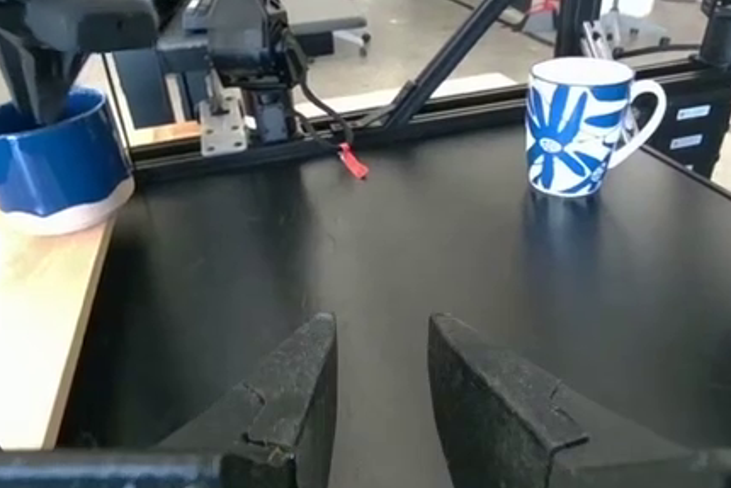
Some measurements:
* **left-right and up-down from the gripper axis to the blue mug at (583, 89):** 18.8 cm right, 2.0 cm up.
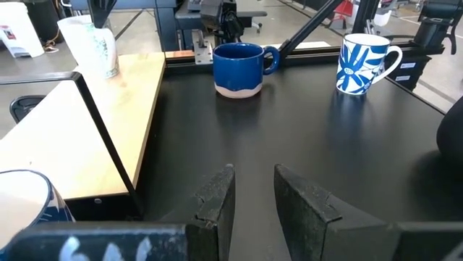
* **left-right and up-down from the gripper axis to the blue-rimmed mug at (365, 48):** 23.1 cm right, 5.6 cm up.
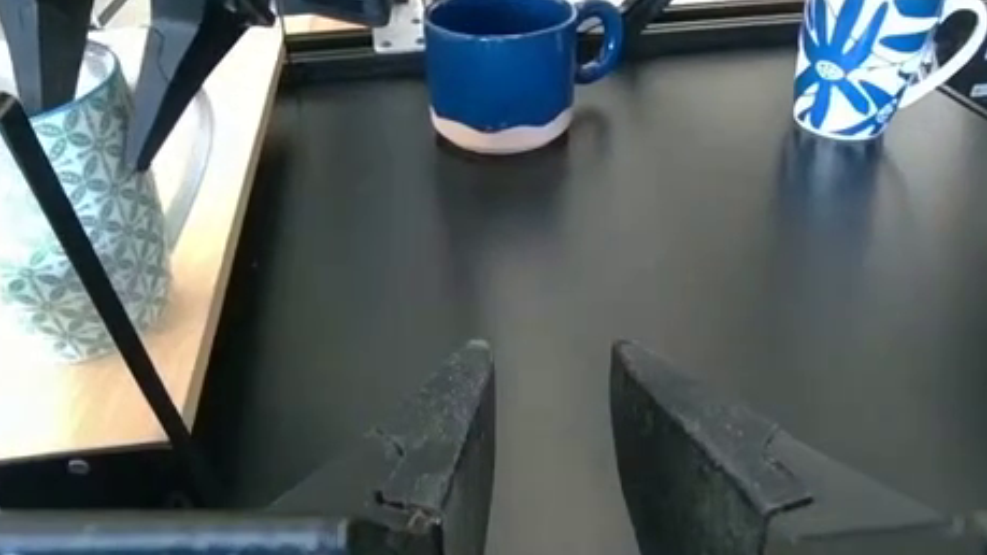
* **left-right and up-down from the gripper axis to the blue-rimmed mug at (878, 7):** 22.9 cm right, 4.9 cm up.
